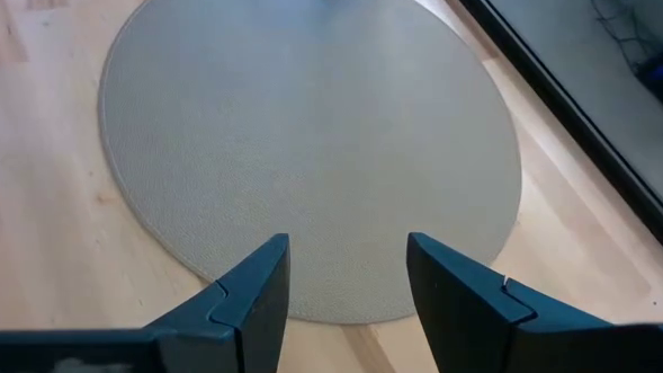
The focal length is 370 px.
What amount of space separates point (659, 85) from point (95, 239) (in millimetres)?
2757

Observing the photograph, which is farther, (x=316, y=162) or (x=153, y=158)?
(x=316, y=162)

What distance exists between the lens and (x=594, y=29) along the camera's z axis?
2228mm

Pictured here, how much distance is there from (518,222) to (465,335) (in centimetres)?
28.9

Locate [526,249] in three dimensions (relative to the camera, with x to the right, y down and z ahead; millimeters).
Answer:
(168, 54, 317)

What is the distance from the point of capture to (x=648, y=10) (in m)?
2.51

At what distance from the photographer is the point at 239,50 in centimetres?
32.2

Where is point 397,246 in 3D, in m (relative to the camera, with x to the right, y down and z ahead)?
(0.051, 0.046, 0.282)

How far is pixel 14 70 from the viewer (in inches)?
10.09

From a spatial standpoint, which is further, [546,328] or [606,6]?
[606,6]

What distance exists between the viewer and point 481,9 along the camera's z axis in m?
0.44

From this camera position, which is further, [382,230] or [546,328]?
[382,230]

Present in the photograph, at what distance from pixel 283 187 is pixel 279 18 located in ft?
0.59

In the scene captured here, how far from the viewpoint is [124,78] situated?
279 millimetres

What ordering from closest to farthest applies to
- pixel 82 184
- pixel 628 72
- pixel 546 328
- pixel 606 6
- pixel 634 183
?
pixel 546 328
pixel 82 184
pixel 634 183
pixel 628 72
pixel 606 6

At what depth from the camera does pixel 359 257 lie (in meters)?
0.27

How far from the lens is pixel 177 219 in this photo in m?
0.24

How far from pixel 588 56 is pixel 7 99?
100.94 inches

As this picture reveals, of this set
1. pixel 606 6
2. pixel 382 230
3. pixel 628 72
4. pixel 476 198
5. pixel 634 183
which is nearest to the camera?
pixel 382 230

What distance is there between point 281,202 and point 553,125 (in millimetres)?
317

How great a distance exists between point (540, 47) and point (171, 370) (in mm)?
2385

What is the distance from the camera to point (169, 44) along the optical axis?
0.998 ft

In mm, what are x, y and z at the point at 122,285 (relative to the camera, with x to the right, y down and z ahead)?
(-128, 61, 218)
